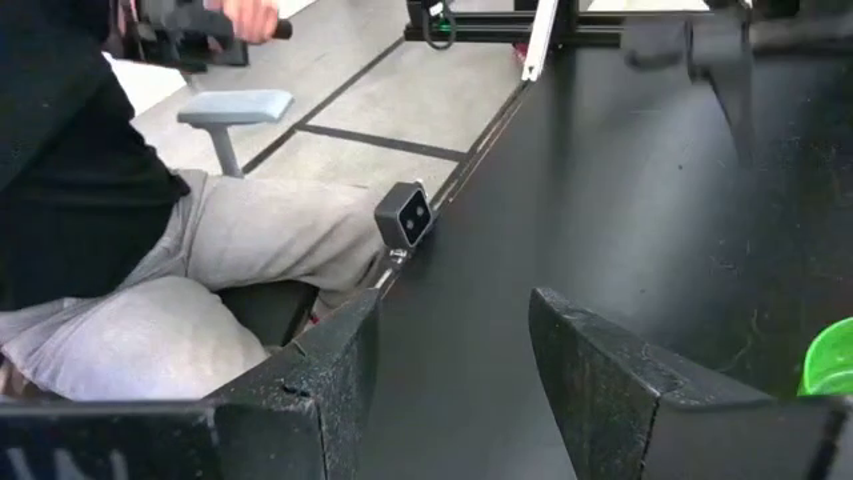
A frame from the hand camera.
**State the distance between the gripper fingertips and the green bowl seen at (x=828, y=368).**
about 271 mm

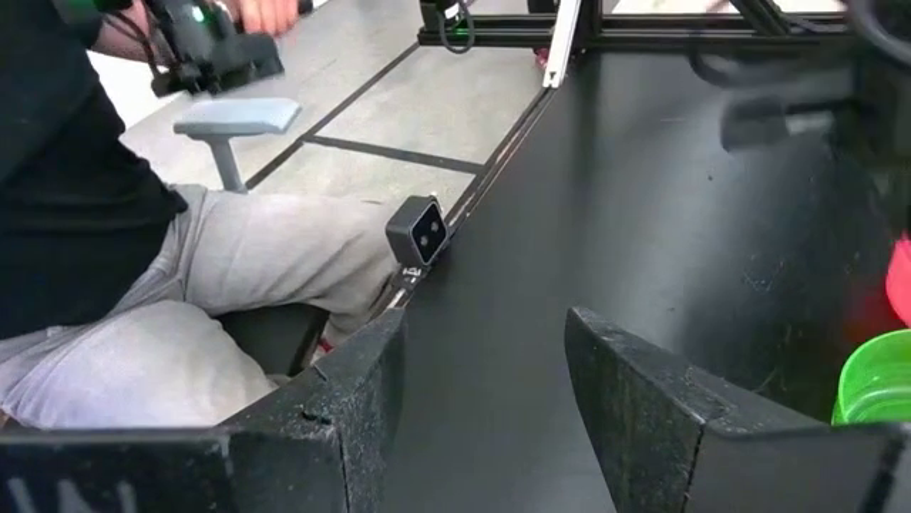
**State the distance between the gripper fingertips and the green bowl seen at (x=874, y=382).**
about 270 mm

